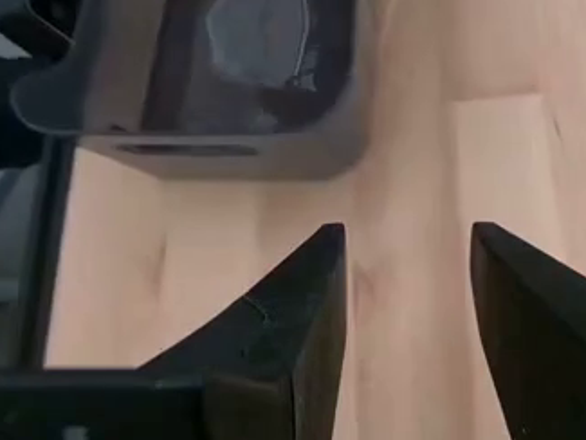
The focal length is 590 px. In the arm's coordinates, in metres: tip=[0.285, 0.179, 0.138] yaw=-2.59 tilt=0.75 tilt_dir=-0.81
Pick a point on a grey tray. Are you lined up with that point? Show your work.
Grey tray: pixel (238, 31)
Spot straight below the gripper: (449, 317)
Gap right in the image ≈ -0.107 m
Gap up in the image ≈ 0.151 m
Image right, in the arm's axes = (cos(yaw), sin(yaw)) = (cos(-2.59), sin(-2.59)) = (-0.852, -0.524)
Image up, in the arm's axes = (-sin(yaw), cos(yaw)) = (0.524, -0.852)
Move = gap right · image right + gap up · image up = -0.107 · (-0.852, -0.524) + 0.151 · (0.524, -0.852) = (0.170, -0.073) m
New position = tip + move = (0.285, 0.179) + (0.170, -0.073) = (0.455, 0.106) m
Length of the move = √(0.170² + (-0.073)²) = 0.185 m
Lined up (within 0.02 m)? 0.185 ≥ 0.02, so no
